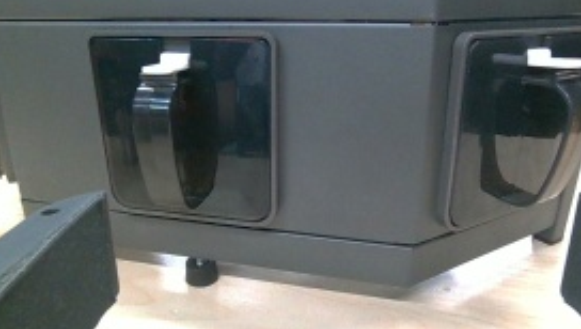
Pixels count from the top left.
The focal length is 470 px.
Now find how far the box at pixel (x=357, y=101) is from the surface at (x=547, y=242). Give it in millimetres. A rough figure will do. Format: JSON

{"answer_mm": 170}

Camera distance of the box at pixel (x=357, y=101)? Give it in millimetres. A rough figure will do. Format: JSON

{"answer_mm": 172}

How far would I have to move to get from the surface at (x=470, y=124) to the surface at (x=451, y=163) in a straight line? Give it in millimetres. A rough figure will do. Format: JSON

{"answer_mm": 16}

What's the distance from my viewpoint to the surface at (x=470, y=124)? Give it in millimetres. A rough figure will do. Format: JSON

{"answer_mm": 173}

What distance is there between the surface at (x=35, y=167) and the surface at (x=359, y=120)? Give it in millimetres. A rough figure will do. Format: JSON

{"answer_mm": 162}

